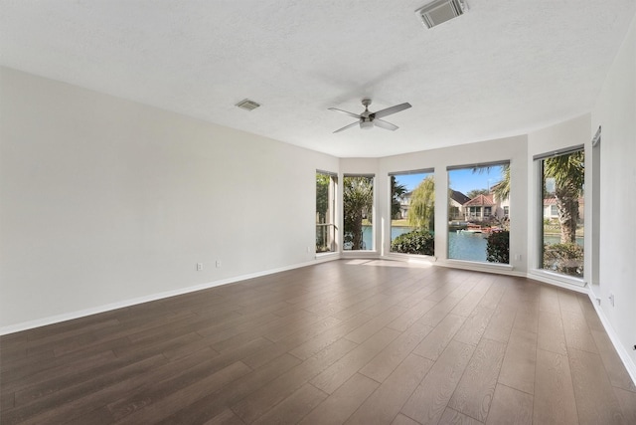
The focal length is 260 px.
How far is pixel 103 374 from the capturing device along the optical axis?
6.79ft

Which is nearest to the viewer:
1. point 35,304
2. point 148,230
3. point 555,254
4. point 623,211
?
point 623,211

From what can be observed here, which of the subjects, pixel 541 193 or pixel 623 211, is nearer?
pixel 623 211

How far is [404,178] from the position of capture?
6.91 m

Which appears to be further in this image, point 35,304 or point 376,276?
point 376,276

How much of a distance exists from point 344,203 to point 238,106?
4180mm

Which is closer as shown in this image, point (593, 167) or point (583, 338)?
point (583, 338)

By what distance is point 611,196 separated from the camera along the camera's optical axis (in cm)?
274

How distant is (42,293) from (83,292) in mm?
359

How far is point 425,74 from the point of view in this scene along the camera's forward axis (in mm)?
2850

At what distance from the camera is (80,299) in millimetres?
3172

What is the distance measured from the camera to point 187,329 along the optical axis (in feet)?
9.29

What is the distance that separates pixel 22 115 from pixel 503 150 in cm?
743

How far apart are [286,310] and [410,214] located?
15.1 ft

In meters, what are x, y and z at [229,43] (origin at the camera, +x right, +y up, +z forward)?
(-0.80, 1.53, 2.35)

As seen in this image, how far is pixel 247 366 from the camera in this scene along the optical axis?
2158 mm

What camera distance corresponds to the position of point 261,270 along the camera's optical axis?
5199 millimetres

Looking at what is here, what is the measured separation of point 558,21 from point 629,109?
978mm

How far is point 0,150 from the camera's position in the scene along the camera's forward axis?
2.71 metres

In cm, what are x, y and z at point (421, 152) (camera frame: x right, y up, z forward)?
(256, 147, 644)

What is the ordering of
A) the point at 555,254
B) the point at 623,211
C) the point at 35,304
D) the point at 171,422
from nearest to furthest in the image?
the point at 171,422, the point at 623,211, the point at 35,304, the point at 555,254

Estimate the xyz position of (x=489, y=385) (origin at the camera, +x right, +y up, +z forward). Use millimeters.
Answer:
(1256, -1267, 1909)

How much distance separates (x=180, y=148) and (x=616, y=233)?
5412 mm
